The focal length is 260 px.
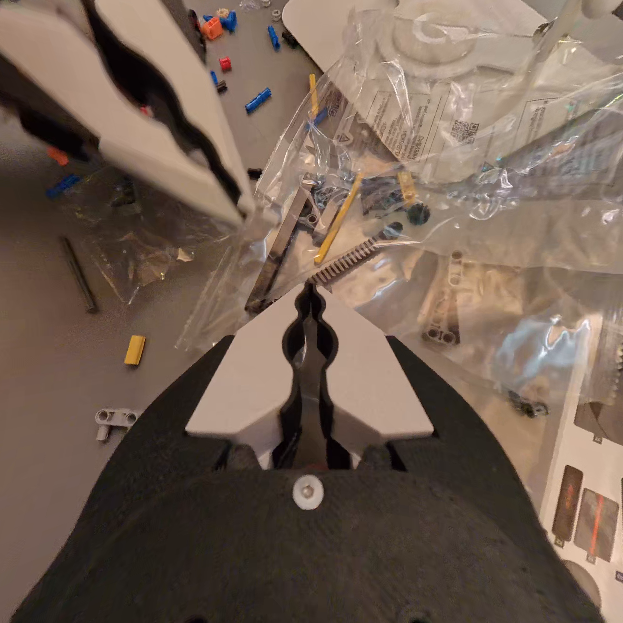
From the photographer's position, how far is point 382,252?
16.4 cm

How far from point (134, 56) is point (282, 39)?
171 mm

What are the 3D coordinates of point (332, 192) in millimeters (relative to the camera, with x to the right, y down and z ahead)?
(14, -81, 178)

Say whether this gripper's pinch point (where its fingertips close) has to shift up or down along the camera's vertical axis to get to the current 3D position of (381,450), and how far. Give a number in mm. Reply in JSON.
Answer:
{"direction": "down", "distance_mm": 46}

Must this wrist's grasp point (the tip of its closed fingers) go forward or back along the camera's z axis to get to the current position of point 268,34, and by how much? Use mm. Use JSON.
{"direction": "forward", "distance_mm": 70}

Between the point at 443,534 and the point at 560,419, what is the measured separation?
0.139 m

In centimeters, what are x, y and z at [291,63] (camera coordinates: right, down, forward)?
(-1.6, -20.2, 21.2)

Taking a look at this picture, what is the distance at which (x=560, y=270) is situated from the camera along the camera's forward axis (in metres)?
0.154

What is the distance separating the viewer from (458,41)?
0.193m

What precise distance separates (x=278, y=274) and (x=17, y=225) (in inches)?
7.58

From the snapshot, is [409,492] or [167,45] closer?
[409,492]

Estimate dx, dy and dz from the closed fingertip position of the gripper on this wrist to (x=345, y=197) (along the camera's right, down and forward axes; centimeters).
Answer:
(2.2, -6.2, 2.4)

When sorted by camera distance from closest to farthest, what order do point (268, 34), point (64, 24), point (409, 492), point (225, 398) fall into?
point (409, 492), point (225, 398), point (64, 24), point (268, 34)

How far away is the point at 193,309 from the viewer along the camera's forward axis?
0.162m

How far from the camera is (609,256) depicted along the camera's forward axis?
0.154 metres

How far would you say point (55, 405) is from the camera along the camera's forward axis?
151mm

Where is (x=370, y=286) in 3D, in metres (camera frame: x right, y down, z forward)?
(0.036, -0.015, 0.159)

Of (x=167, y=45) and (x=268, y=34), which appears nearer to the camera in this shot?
(x=167, y=45)

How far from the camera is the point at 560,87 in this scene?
18.5 centimetres

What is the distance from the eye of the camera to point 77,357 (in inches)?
6.21

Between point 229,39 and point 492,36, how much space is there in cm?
20.9

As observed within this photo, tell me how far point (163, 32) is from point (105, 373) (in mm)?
171

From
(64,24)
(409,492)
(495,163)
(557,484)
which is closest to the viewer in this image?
(409,492)

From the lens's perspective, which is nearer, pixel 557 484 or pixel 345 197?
pixel 557 484

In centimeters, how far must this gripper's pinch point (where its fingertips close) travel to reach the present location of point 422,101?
16.4

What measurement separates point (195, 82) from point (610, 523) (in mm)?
279

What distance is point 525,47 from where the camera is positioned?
19.3cm
